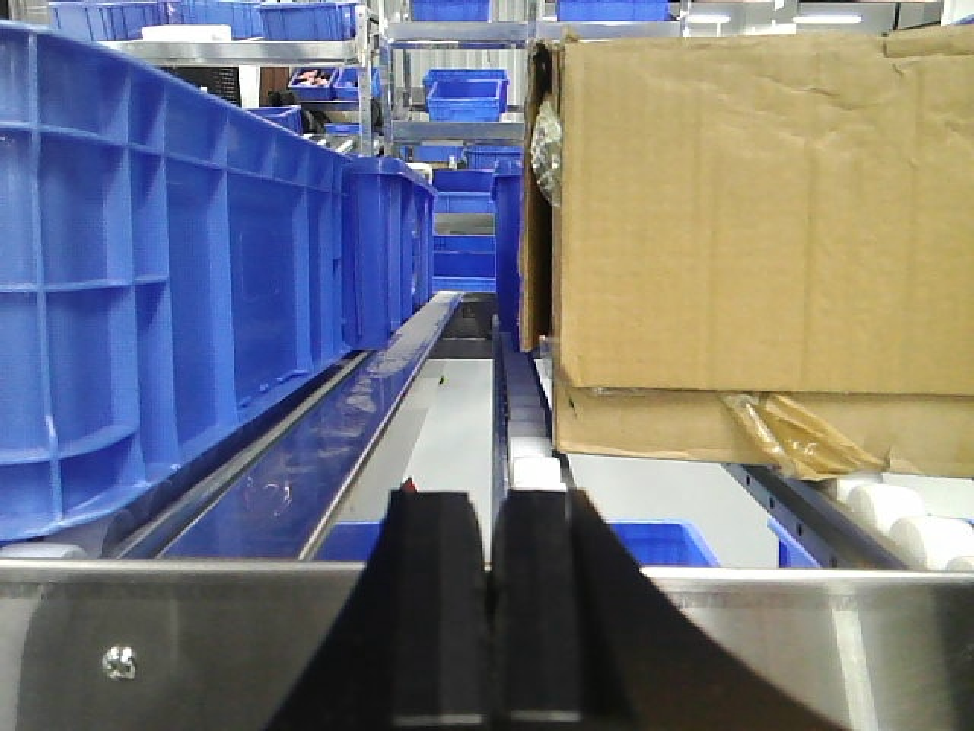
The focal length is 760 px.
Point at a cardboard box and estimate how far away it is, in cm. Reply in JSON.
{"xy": [744, 229], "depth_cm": 33.1}
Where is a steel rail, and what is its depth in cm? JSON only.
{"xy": [152, 641], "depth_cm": 21.4}
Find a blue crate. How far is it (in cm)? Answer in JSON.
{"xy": [168, 259], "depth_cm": 29.8}
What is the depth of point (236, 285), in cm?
38.3
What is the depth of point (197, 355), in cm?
33.7
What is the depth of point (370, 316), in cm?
65.1
